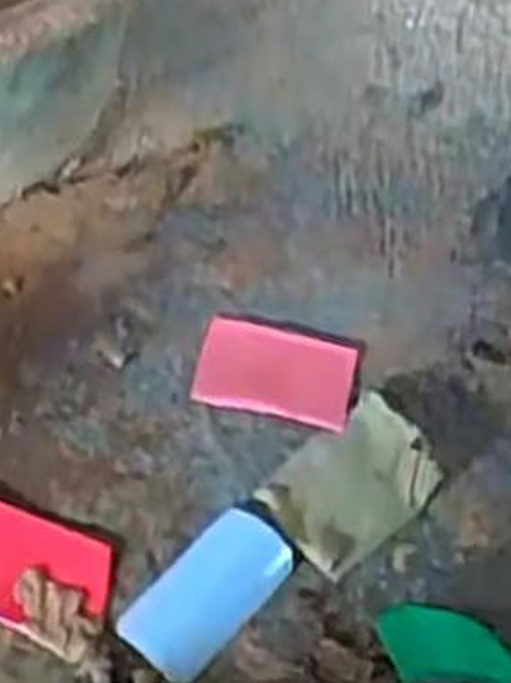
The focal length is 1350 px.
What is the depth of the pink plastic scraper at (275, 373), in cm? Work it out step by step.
Edge pixels: (198, 355), (357, 390)
Real size: about 7.6 cm
Apparent size = sqrt((357 - 198)^2 + (390 - 355)^2) = 163 px
Depth = focal length * real size / apparent size = 1350 * 7.6 / 163 = 62.9 cm
